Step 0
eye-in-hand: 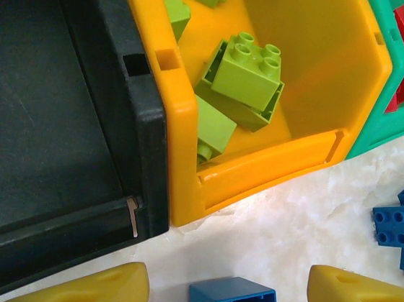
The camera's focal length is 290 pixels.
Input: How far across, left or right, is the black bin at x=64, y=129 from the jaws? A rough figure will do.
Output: 8 cm to the left
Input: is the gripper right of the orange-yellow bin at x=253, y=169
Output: no
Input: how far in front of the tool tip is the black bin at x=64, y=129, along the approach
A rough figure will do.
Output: approximately 7 cm
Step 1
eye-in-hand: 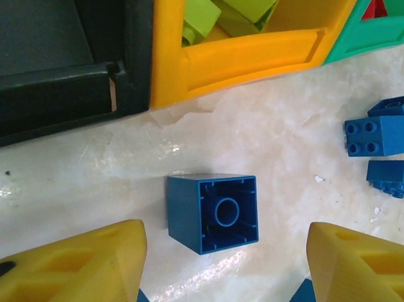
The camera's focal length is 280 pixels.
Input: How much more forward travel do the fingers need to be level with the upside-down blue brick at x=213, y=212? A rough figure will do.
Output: approximately 3 cm
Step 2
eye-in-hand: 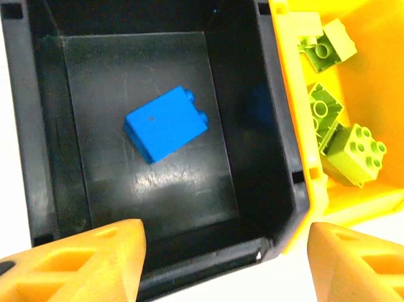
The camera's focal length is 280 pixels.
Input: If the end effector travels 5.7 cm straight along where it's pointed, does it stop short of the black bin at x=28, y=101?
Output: no
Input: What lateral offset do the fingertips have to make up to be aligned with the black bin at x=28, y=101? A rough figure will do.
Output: 8 cm to the left
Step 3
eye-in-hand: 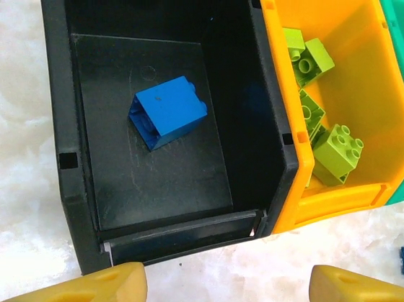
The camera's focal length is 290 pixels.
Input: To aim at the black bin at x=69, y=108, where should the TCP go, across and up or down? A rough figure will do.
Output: 7 cm to the left, 4 cm up
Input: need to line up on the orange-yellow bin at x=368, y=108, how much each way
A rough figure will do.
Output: 12 cm to the right, 2 cm up
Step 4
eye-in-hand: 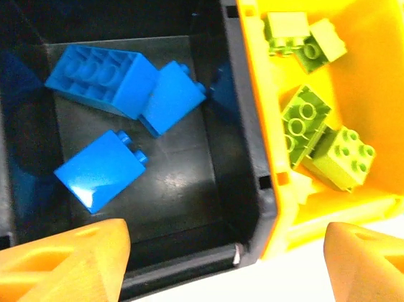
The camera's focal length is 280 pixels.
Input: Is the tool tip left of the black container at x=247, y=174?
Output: yes
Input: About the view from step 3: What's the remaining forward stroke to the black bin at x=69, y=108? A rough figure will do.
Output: approximately 5 cm
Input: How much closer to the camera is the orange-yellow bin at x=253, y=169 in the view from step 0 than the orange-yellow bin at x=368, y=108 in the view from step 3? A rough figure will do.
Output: 10 cm
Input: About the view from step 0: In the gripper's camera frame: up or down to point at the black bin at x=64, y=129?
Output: up
